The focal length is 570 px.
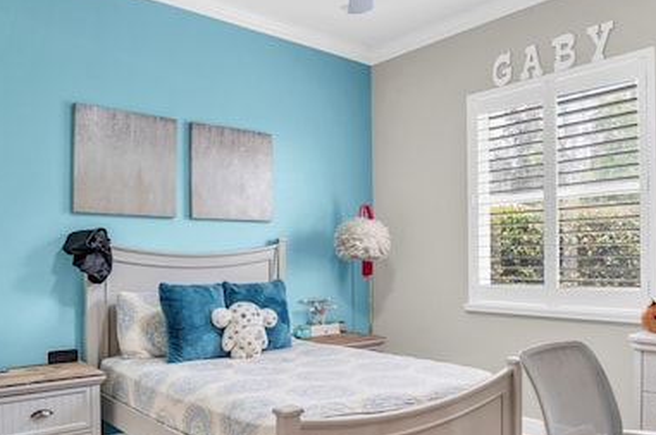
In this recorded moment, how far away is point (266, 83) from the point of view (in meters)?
4.40

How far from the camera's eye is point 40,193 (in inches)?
132

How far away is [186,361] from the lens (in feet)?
10.2

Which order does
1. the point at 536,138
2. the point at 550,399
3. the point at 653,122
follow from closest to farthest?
the point at 550,399 < the point at 653,122 < the point at 536,138

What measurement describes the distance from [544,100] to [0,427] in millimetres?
3608

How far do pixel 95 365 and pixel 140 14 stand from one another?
2.21m

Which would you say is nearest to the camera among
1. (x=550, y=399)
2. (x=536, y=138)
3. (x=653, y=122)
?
(x=550, y=399)

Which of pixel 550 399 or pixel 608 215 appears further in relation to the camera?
pixel 608 215

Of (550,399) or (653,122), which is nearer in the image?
(550,399)

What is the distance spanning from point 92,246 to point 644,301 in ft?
10.4

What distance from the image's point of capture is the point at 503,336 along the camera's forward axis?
3.90 meters

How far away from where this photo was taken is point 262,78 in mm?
4383

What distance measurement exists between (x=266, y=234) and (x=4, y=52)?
1.96 metres

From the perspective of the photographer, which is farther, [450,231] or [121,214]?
[450,231]

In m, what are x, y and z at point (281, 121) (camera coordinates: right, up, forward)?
(-0.35, 0.73, 4.48)

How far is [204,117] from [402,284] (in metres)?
2.02

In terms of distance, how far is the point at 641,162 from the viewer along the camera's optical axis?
327cm

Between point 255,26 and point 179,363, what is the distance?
2.52 metres

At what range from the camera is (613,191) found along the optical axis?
133 inches

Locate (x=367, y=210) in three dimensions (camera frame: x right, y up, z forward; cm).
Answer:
(33, 5, 468)

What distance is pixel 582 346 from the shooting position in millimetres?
1923

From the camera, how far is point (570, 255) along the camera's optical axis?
141 inches

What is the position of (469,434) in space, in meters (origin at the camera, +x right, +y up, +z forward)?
(0.63, -0.97, 2.46)
